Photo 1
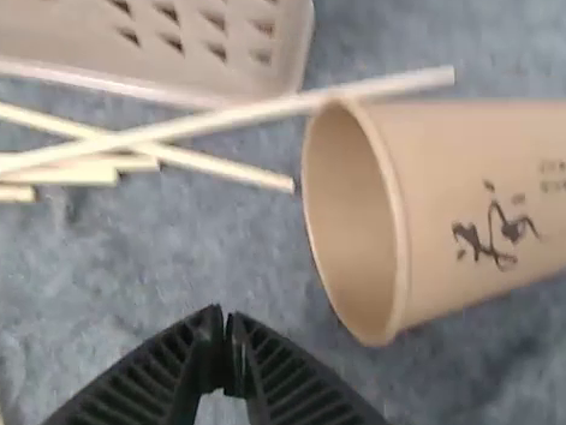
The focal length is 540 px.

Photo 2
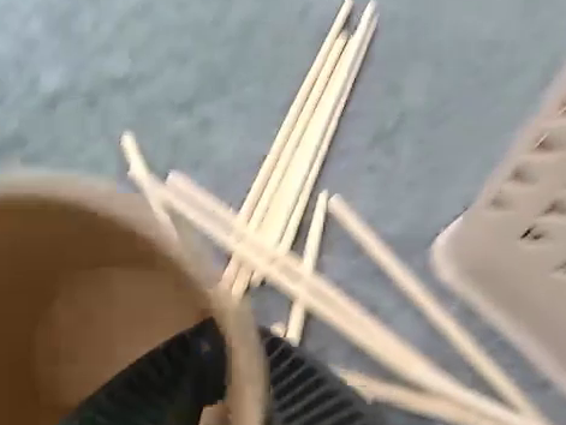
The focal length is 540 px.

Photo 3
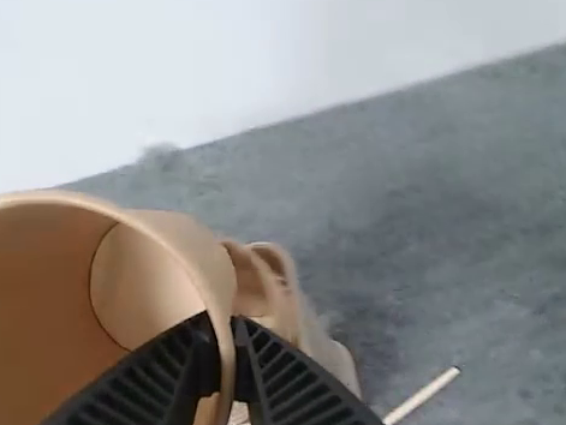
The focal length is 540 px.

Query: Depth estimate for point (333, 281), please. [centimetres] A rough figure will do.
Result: 39 cm
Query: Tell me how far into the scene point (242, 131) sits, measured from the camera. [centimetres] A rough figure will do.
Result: 51 cm
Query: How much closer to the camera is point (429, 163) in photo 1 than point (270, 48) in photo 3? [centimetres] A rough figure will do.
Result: 31 cm
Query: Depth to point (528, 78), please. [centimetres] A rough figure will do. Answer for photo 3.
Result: 42 cm
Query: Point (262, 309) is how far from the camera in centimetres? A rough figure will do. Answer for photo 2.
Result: 21 cm
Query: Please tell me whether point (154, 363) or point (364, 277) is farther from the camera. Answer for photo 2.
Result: Point (364, 277)
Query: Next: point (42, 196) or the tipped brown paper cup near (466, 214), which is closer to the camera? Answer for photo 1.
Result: The tipped brown paper cup near (466, 214)
